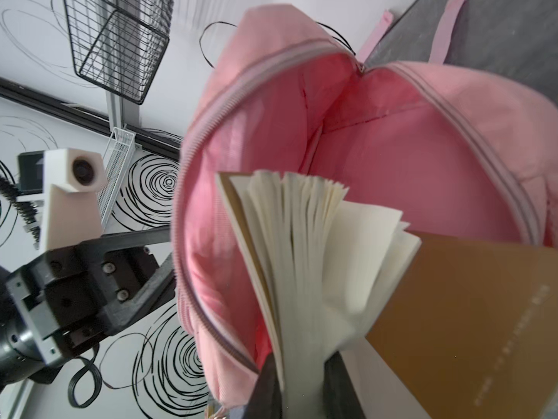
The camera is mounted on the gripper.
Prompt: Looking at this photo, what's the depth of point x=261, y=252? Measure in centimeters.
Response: 7.8

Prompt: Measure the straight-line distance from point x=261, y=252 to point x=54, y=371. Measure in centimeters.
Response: 29.7

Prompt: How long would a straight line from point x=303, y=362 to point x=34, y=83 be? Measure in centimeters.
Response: 99.0

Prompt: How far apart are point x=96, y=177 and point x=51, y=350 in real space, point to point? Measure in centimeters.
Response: 12.3

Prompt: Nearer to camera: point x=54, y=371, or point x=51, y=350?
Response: point x=51, y=350

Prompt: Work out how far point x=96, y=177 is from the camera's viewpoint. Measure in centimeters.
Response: 23.3

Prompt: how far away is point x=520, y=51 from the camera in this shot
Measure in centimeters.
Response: 21.7

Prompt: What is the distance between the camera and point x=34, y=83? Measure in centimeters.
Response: 74.3

